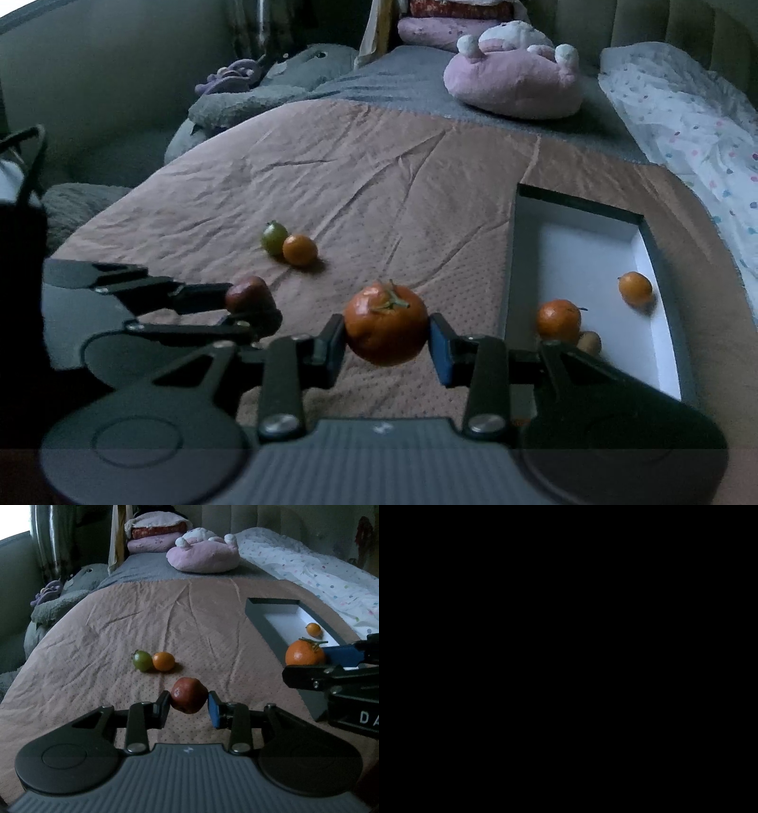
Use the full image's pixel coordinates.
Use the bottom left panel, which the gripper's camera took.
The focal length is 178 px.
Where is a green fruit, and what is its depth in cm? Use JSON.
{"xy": [141, 660], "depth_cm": 26.5}
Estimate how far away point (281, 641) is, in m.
0.270
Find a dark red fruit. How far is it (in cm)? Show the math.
Location: (189, 698)
Edge pixels: (177, 710), (199, 680)
Size in pixels = sqrt((199 - 177)^2 + (710 - 680)^2) = 37 px
Physical size ≈ 3.2 cm
Distance = focal length * physical size / size in pixels = 178 * 3.2 / 37 = 15.4 cm
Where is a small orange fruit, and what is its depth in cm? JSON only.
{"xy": [163, 660], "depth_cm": 26.4}
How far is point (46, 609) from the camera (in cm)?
62.6
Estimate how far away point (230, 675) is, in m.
0.265
